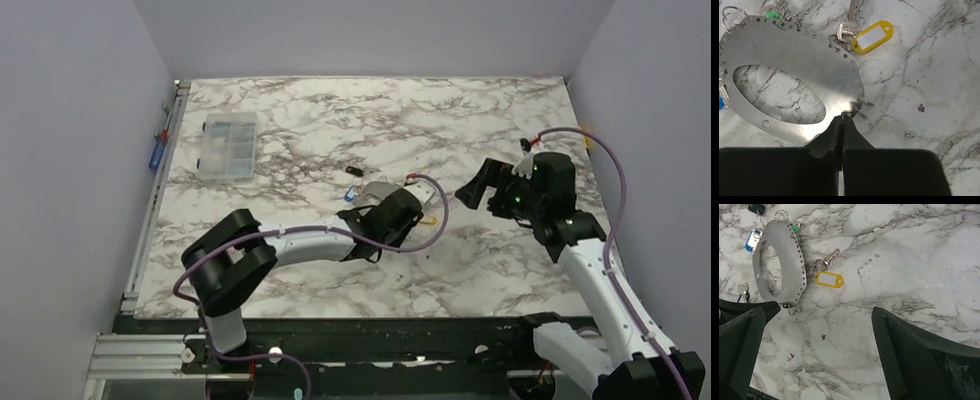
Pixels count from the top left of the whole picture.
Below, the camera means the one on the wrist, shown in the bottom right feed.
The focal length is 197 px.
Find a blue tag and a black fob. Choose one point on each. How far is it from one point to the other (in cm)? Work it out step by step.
Blue tag: at (753, 239), depth ~ 39.8 cm
Black fob: at (756, 207), depth ~ 39.2 cm
Gap across the image ~ 6.3 cm
Depth gap = 39.8 - 39.2 = 0.6 cm
Total distance = sqrt(gap across the image**2 + depth gap**2) = sqrt(6.3**2 + 0.6**2) = 6.3 cm
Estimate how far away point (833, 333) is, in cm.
31.4
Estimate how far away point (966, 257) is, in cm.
22.8
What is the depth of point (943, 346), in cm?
7.2
